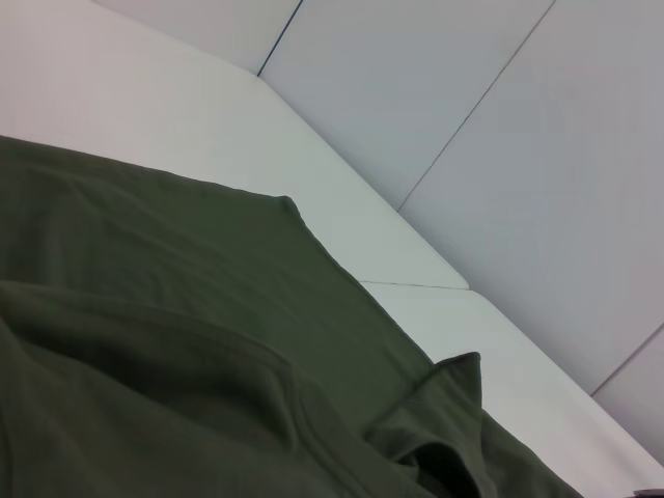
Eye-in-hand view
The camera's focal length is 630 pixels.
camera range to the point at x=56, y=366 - 31 cm
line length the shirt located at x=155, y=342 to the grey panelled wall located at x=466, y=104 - 73 cm
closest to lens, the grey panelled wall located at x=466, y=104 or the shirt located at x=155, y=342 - the shirt
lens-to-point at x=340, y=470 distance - 38 cm
